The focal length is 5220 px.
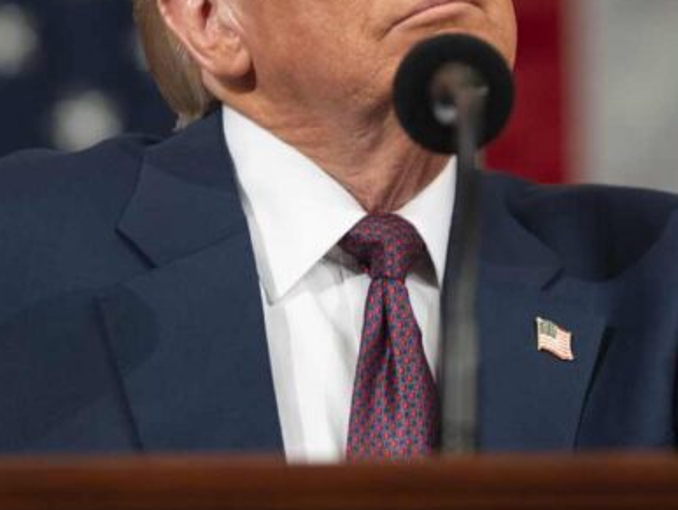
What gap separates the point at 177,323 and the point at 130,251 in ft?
0.53

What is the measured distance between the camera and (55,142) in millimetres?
8716

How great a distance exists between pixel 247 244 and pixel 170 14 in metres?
0.61

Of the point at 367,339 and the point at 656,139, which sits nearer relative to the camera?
the point at 367,339

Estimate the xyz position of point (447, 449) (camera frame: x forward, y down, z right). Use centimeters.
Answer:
(341, 13, 7)

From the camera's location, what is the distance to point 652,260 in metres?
4.42

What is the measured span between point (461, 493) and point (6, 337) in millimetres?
1372

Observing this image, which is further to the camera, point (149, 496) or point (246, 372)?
point (246, 372)

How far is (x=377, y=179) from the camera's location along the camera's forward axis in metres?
4.61

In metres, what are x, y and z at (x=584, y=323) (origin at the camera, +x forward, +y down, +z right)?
(4.35, 0.06, 0.20)

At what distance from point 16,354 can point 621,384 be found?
503mm

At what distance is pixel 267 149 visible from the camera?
15.3ft

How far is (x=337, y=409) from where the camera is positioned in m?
4.28

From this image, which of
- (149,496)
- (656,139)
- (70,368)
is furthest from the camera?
(656,139)

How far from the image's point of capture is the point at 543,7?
8.99 meters

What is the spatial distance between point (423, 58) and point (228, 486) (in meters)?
1.00

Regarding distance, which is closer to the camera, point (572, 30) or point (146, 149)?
point (146, 149)

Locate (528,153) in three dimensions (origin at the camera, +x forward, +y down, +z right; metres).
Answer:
(8.89, -0.17, 0.32)

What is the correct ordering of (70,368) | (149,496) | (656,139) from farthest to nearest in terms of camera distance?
(656,139), (70,368), (149,496)

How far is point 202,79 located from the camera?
4947 millimetres

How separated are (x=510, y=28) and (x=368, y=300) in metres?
0.37

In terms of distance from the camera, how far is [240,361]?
4.15m

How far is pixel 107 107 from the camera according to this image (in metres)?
8.71
